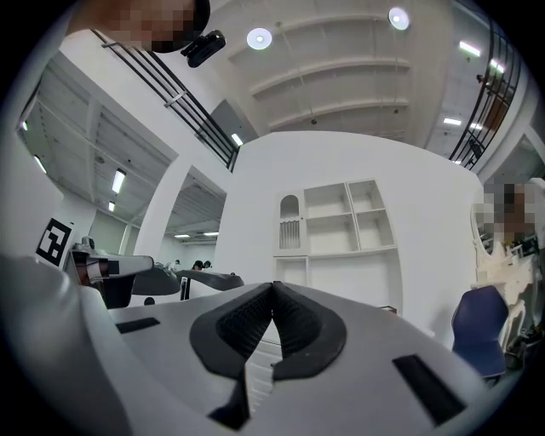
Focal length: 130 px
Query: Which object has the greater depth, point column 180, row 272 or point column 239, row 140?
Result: Point column 239, row 140.
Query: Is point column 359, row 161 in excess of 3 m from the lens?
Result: No.
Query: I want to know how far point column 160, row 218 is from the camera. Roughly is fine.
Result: 1.1 m.
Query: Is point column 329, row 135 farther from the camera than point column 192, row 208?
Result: No.
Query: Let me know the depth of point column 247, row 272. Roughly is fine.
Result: 1.3 m.
